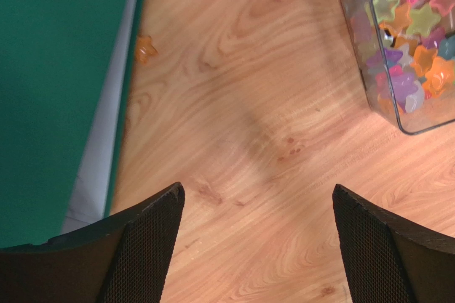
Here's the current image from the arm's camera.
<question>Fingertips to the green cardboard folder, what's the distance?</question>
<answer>Approximately 16.0 cm</answer>
